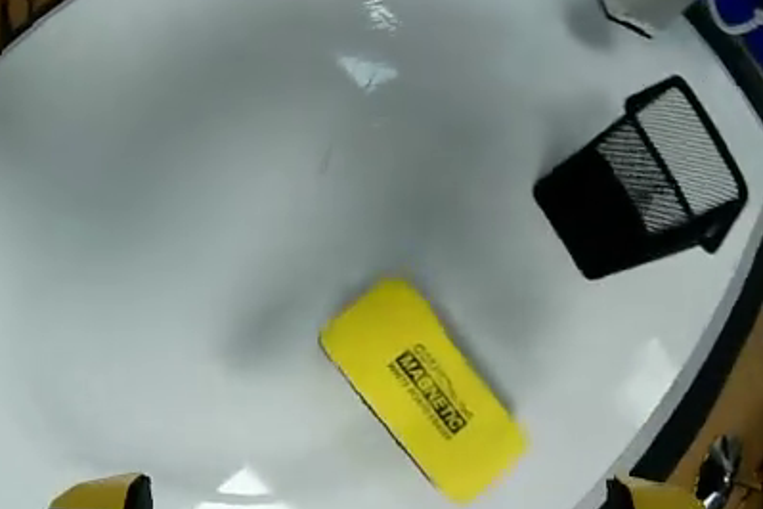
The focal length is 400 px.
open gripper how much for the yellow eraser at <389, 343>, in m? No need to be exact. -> Maybe 0.05m.
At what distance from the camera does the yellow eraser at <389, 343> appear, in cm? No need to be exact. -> It's about 18cm away.
